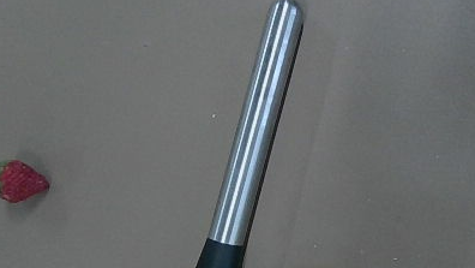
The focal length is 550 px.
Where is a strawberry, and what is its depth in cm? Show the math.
Position in the image: (17, 182)
Edges: (21, 162), (21, 200)
Size in pixels = 200 − 162 = 38 px
Real size ≈ 2.8 cm
Depth = focal length × real size / size in pixels = 550 × 2.8 / 38 = 40.5 cm
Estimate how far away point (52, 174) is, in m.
0.437
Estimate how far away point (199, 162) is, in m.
0.406
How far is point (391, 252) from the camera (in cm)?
36.9
